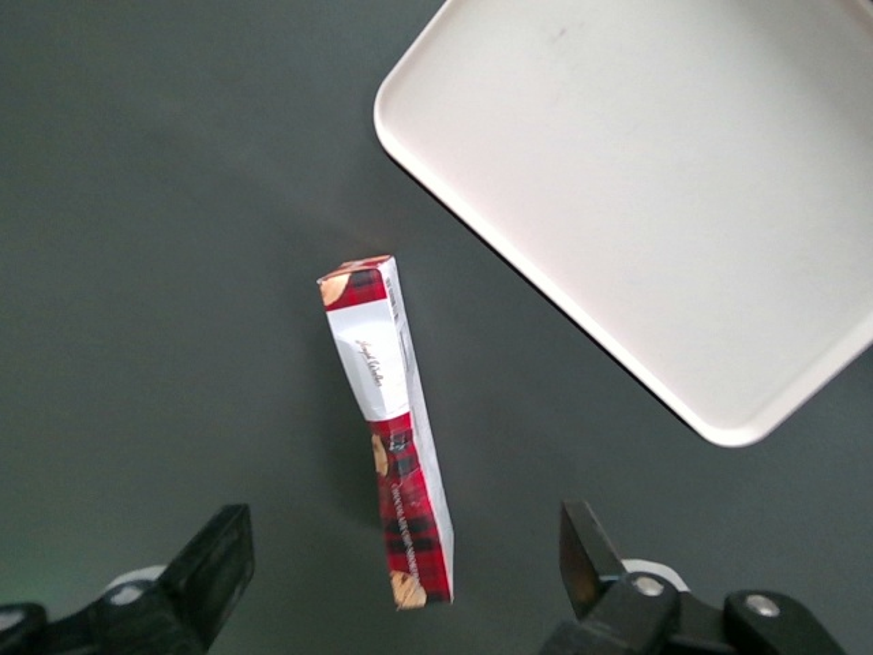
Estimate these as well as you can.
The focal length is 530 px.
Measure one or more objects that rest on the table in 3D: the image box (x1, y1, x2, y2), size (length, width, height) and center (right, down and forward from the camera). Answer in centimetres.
1. red plaid cookie box: [319, 255, 453, 609], [24.1, 4.8, 8.6], [-2.8, 7.0, 39.1] cm

